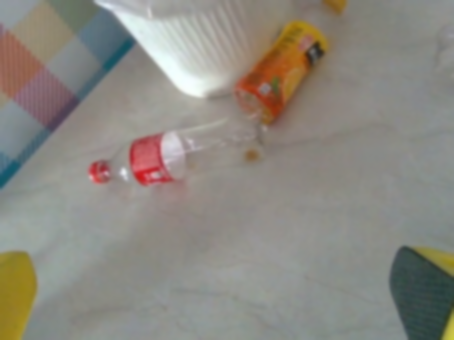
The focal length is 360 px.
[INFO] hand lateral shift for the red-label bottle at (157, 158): 2.4 inches left
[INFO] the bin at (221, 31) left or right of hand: right
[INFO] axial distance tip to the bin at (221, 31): 14.7 inches
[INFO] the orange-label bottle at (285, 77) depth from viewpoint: 16.7 inches
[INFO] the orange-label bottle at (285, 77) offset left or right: 3.5 inches right
